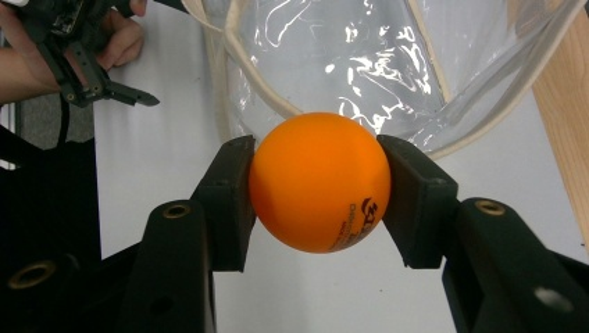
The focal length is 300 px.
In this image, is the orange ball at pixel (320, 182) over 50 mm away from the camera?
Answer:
Yes.
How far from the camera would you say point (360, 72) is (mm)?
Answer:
345 mm.
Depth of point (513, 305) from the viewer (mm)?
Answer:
48 mm.
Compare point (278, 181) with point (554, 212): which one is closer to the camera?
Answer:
Point (278, 181).
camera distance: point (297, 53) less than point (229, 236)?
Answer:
No.
